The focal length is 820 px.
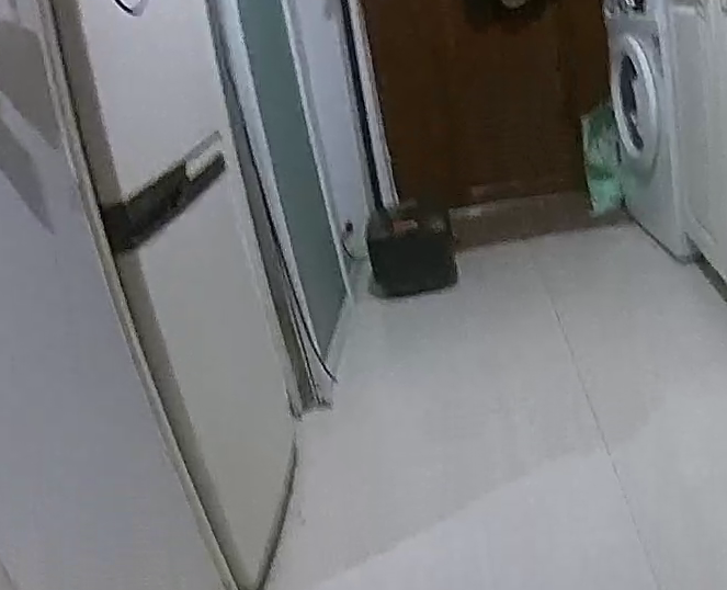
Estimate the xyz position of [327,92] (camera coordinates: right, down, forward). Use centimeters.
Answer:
(-14.3, -69.0, 274.8)

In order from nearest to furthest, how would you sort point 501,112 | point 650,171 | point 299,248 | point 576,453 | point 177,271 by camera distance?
point 177,271 → point 576,453 → point 299,248 → point 650,171 → point 501,112

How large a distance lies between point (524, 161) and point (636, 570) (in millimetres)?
2110

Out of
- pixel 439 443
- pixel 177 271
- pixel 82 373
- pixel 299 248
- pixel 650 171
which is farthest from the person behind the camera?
pixel 650 171

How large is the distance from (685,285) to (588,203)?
0.87 m

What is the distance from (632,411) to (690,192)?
2.608ft

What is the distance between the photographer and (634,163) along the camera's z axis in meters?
2.58

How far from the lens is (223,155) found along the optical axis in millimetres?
1548

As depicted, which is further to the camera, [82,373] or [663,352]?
[663,352]

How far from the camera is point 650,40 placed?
2186 mm

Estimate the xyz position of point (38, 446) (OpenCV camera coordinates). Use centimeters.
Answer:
(-51.2, 20.9, 118.7)

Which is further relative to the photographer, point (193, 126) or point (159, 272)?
point (193, 126)

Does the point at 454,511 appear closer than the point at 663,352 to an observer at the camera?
Yes

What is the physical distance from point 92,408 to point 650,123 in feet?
5.89

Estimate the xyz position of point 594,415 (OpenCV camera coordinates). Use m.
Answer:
(0.479, 0.247, 1.638)

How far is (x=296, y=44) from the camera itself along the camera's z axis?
2428mm

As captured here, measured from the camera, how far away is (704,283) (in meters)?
2.15

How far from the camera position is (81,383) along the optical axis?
3.752ft

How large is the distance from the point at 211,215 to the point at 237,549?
574mm

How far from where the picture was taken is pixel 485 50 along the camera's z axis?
9.589 ft

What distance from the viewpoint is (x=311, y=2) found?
268.2 cm

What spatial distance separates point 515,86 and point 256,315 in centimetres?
173.0

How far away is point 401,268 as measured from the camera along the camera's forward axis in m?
2.51
